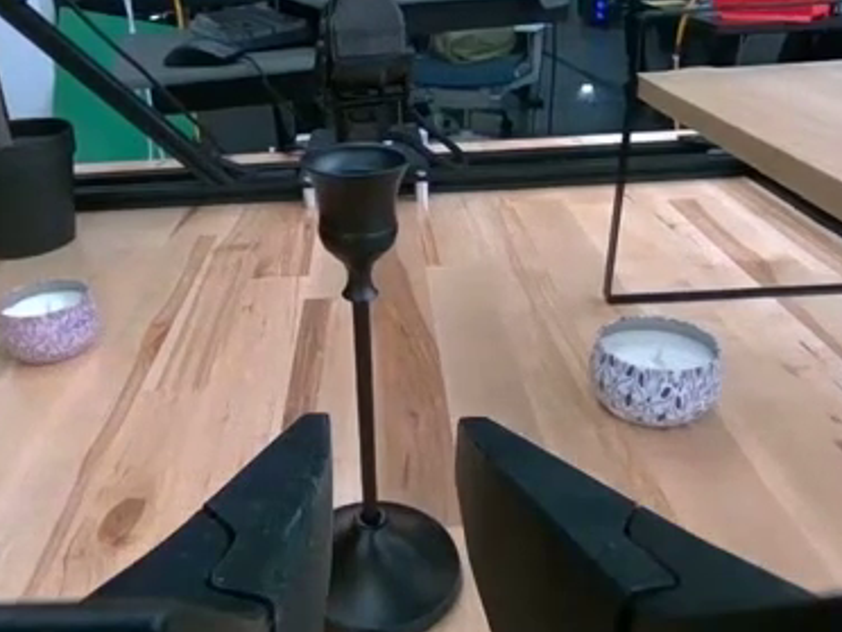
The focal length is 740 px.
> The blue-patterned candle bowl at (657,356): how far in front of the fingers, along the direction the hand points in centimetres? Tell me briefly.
24.4 centimeters forward.
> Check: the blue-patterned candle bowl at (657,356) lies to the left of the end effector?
No.
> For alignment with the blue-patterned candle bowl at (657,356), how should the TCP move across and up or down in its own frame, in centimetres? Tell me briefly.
Go 15.0 centimeters right and 9.3 centimeters down.
